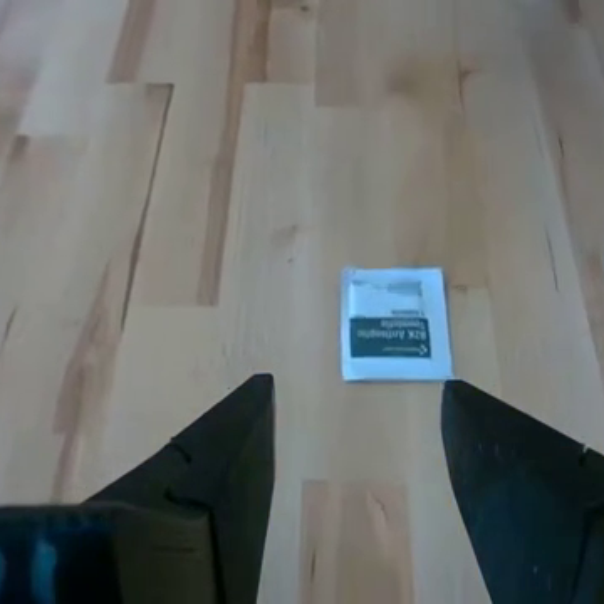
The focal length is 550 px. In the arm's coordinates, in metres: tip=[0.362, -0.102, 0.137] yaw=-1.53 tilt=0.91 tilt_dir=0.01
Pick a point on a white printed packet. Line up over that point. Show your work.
White printed packet: pixel (395, 307)
Spot straight below the gripper: (332, 524)
Offset right in the image ≈ 0.031 m
Offset up in the image ≈ 0.096 m
Image right, in the arm's axes = (cos(yaw), sin(yaw)) = (cos(-1.53), sin(-1.53)) = (0.041, -0.999)
Image up, in the arm's axes = (-sin(yaw), cos(yaw)) = (0.999, 0.041)
Move = offset right · image right + offset up · image up = 0.031 · (0.041, -0.999) + 0.096 · (0.999, 0.041) = (0.097, -0.027) m
Target = tip + move = (0.362, -0.102) + (0.097, -0.027) = (0.459, -0.129) m
Length of the move = √(0.097² + (-0.027)²) = 0.101 m
Lined up to begin with (within 0.02 m)? 0.101 ≥ 0.02, so no
